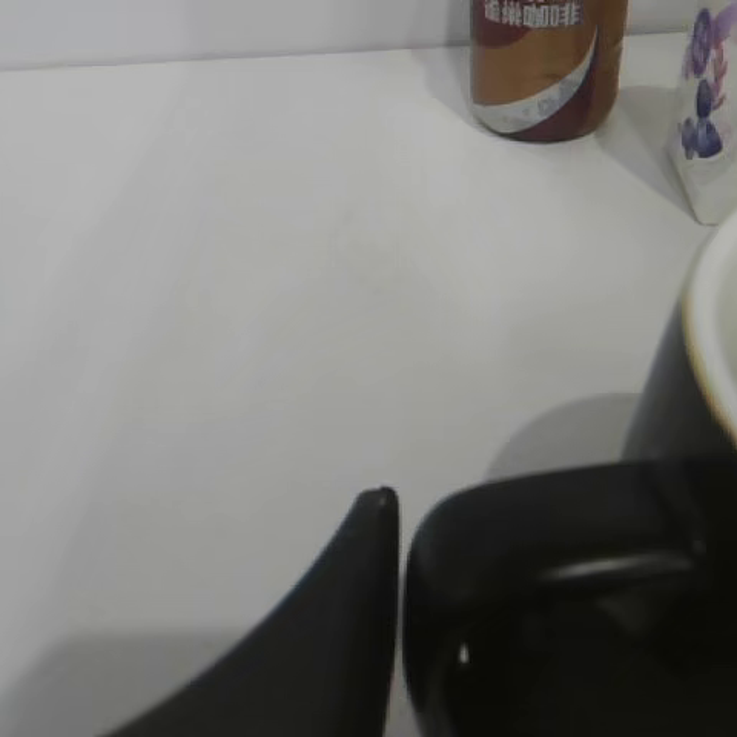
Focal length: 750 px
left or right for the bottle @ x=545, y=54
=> Right
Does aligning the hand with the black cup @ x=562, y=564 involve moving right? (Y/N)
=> Y
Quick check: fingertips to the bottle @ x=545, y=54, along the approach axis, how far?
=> 7.0 inches
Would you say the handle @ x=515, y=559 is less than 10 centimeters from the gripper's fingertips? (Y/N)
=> Y
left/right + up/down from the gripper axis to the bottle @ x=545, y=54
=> Right: 1.7 inches, up: 2.8 inches
